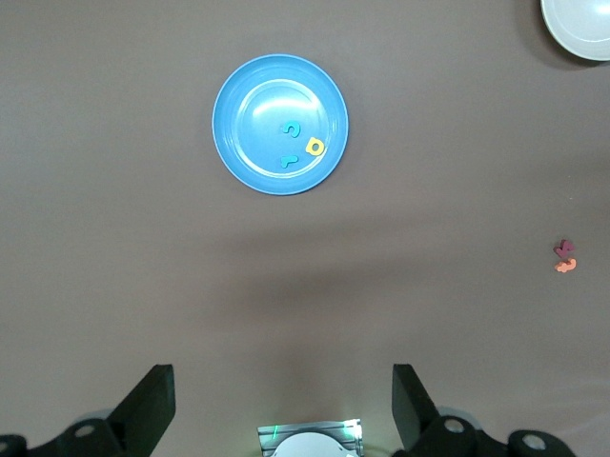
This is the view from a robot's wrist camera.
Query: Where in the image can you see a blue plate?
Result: 245,125
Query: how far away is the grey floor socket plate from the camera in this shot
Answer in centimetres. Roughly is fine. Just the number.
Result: no grey floor socket plate in this image
